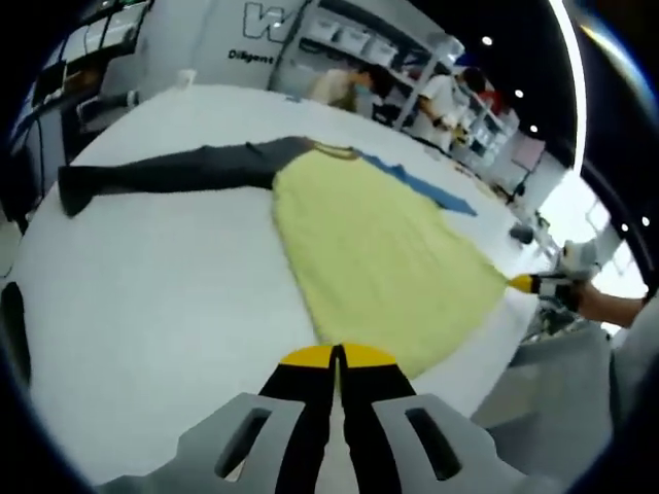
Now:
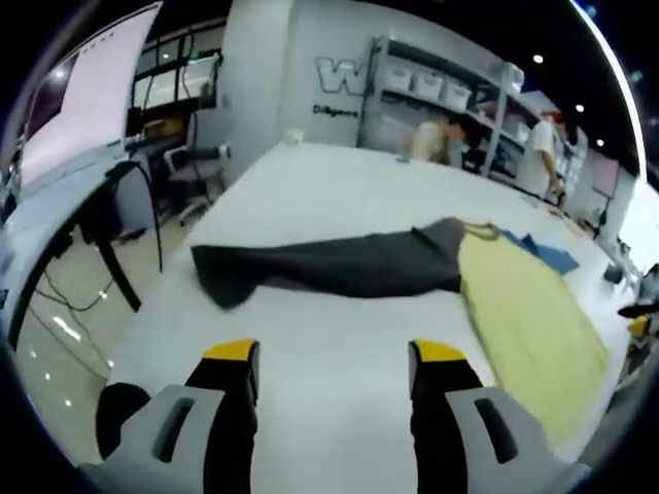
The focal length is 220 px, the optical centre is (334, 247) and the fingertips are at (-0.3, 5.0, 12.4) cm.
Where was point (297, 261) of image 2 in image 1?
[128, 169]
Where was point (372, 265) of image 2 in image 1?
[187, 166]
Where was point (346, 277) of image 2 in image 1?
[162, 178]
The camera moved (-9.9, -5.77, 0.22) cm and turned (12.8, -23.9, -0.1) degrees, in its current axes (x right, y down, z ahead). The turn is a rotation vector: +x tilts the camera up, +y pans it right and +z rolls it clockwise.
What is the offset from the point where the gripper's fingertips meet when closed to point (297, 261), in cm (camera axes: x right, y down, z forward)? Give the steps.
Same point in image 1: (128, 169)
Lens distortion: too large to triangulate
Depth by eye ≈ 23.6 cm
Right of the camera = (x - centre x) · depth / focal length = (297 - 334) · 23.6 / 220 = -4.0 cm
Down from the camera = (y - centre y) · depth / focal length = (261 - 247) · 23.6 / 220 = 1.5 cm
Offset = (right, down, depth) - fingertips = (-4.0, 1.5, 23.6) - (-0.3, 5.0, 12.4) = (-3.7, -3.5, 11.2) cm
Would the fingertips close on that exact spot? no
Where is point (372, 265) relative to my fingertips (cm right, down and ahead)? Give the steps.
Same point in image 1: (187, 166)
Lens distortion: too large to triangulate
Depth by eye ≈ 24.8 cm
Right of the camera = (x - centre x) · depth / focal length = (372 - 334) · 24.8 / 220 = 4.3 cm
Down from the camera = (y - centre y) · depth / focal length = (265 - 247) · 24.8 / 220 = 2.0 cm
Offset = (right, down, depth) - fingertips = (4.3, 2.0, 24.8) - (-0.3, 5.0, 12.4) = (4.6, -3.0, 12.4) cm
Would the fingertips close on that exact spot? no
